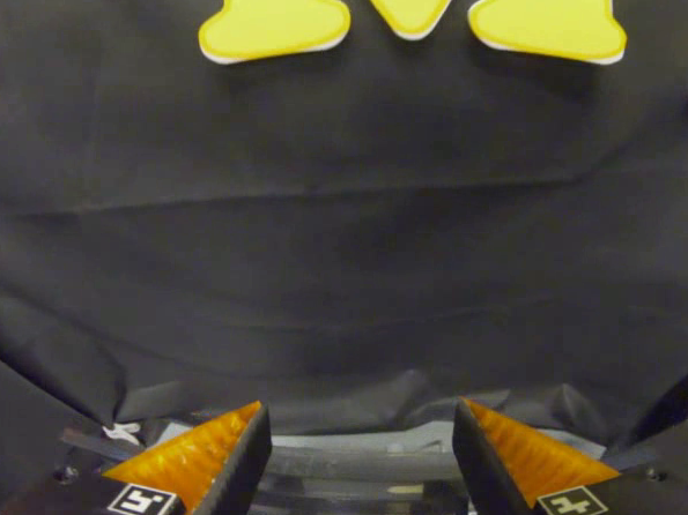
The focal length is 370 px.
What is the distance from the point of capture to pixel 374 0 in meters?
0.211

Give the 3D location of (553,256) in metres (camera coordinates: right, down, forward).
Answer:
(0.285, -0.002, 0.453)

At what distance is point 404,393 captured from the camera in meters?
0.766

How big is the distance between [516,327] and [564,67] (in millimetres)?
489

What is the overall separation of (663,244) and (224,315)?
0.714 m

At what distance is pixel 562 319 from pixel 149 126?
689 mm

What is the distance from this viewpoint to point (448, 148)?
1.074 ft

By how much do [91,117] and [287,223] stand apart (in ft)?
0.834

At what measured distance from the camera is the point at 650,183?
13.72 inches

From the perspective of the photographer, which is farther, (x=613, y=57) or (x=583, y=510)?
(x=613, y=57)

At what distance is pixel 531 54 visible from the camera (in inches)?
9.54

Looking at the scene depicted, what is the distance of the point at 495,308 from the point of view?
1.774 feet

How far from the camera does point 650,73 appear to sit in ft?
0.753

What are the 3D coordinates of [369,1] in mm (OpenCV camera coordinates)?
(14, -222, 214)

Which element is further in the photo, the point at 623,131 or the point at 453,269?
the point at 453,269

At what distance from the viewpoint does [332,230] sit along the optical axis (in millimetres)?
409

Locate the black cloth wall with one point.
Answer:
(360, 251)

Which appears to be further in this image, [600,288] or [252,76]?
[600,288]
